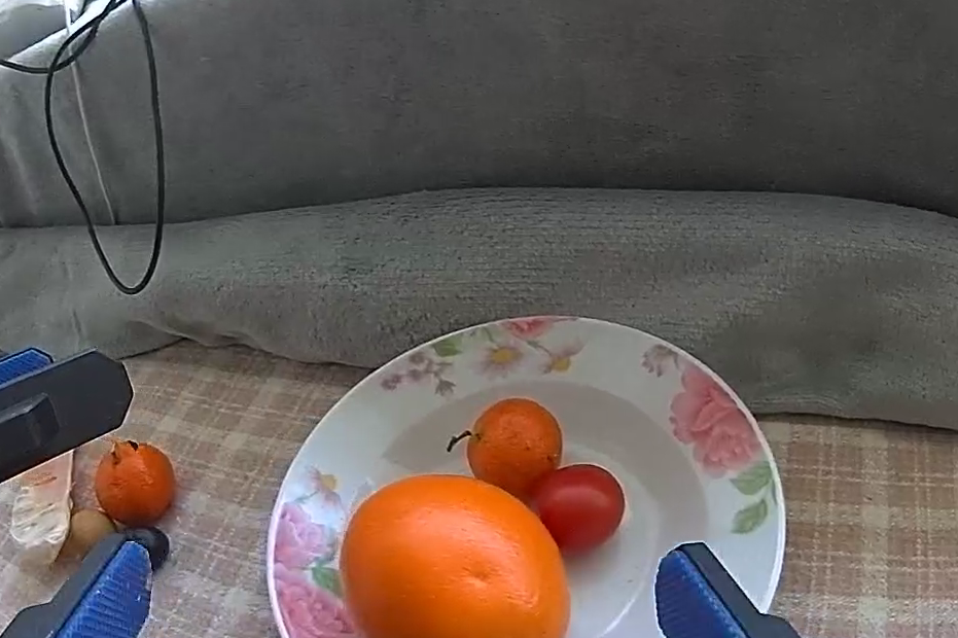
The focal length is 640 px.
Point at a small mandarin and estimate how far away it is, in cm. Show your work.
Position in the image: (516, 446)
Edges: (475, 419), (553, 471)
Size in the image = √((553 - 475)² + (471 - 419)²) = 94 px
True size ≈ 3.4 cm
Depth = focal length · true size / size in the image = 640 · 3.4 / 94 = 23.1 cm
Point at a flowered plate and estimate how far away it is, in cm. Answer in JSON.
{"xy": [724, 428], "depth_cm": 20.5}
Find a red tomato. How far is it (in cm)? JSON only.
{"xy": [580, 505], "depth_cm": 20.1}
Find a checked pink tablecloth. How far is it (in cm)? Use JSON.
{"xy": [910, 593], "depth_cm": 16.3}
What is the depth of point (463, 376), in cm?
26.6
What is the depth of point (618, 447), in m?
0.235
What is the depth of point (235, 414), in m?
0.326
